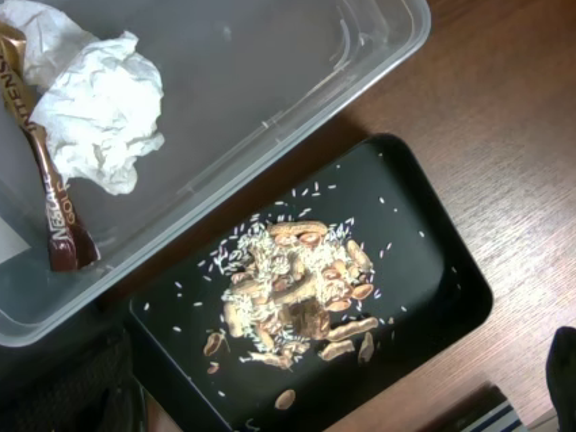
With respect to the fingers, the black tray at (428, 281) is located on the right.
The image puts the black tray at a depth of 398 millimetres.
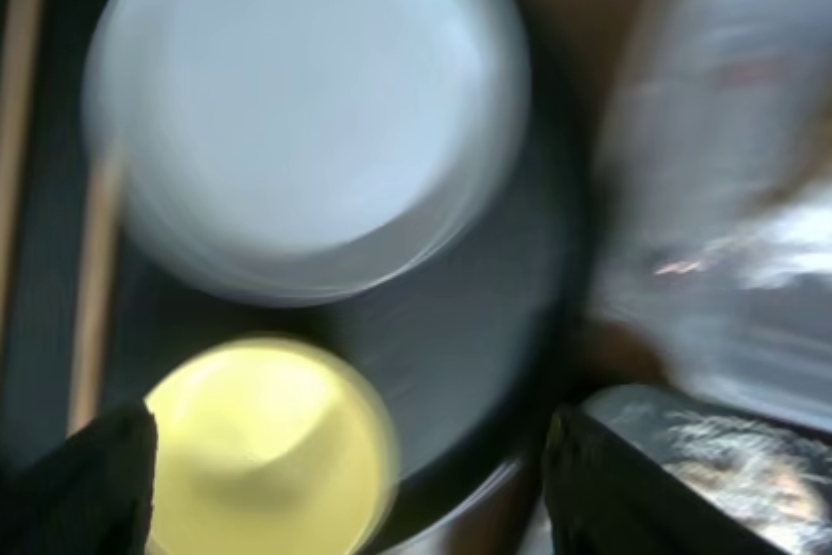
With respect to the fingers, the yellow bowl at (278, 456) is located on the left.
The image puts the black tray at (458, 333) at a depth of 337 millimetres.
